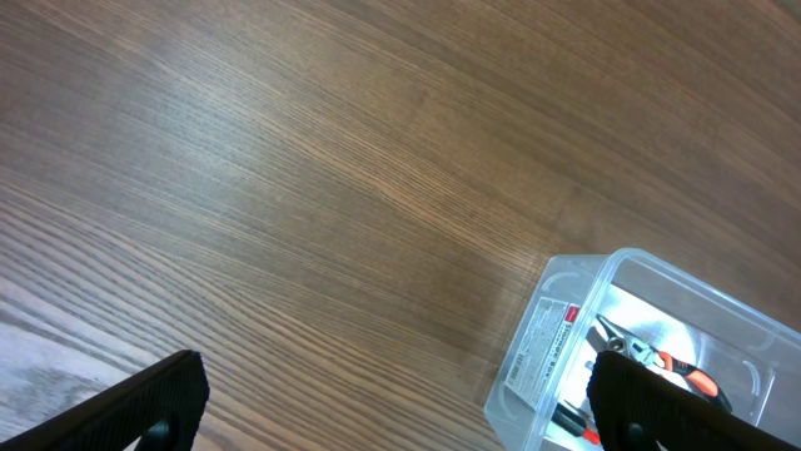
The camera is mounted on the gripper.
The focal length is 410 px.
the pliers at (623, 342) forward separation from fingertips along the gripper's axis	23 cm.
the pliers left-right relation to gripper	Right.
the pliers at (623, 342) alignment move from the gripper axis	Right by 21 cm, down by 20 cm.
